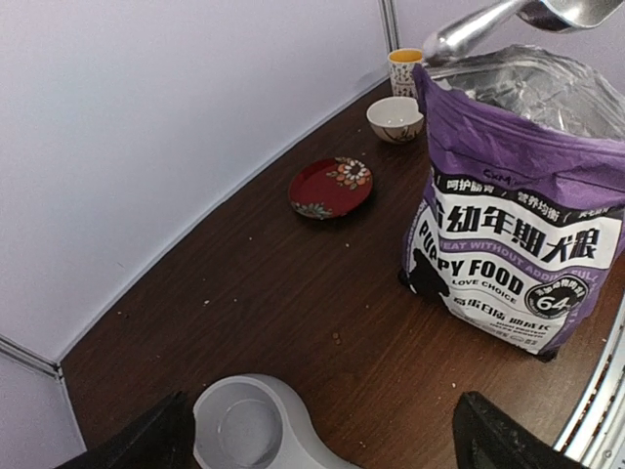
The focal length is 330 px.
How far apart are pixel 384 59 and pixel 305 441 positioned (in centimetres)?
91.0

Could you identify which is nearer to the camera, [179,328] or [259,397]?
[259,397]

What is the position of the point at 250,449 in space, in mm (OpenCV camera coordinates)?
(-90, 262, 357)

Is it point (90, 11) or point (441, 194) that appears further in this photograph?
point (90, 11)

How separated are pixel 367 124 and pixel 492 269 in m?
0.53

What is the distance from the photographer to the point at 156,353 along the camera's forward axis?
1.595 feet

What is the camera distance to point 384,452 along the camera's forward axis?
332mm

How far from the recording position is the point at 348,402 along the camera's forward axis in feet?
1.25

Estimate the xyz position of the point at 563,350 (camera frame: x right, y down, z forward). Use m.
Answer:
(0.318, 0.139, 0.336)

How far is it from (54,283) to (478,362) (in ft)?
2.40

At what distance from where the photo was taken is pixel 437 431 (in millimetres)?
330

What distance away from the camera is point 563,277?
0.22 meters

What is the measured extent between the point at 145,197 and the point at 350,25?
2.034 feet

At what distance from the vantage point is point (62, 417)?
16.91 inches

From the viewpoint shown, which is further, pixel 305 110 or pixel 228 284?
pixel 305 110

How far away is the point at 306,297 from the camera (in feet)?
1.59

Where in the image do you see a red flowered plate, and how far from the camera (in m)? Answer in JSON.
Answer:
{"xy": [330, 187], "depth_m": 0.602}

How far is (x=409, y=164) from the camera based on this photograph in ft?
1.97
